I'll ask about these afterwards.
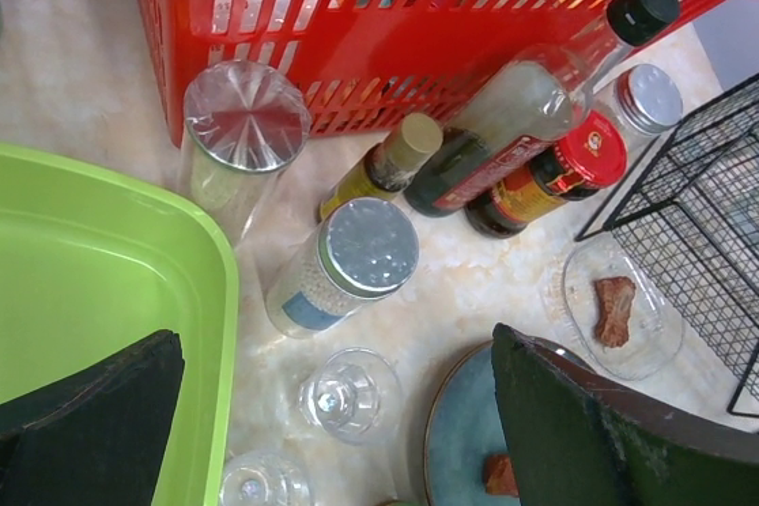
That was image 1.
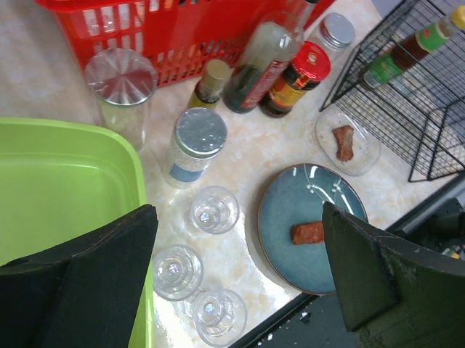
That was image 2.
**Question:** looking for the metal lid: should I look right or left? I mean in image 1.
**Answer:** left

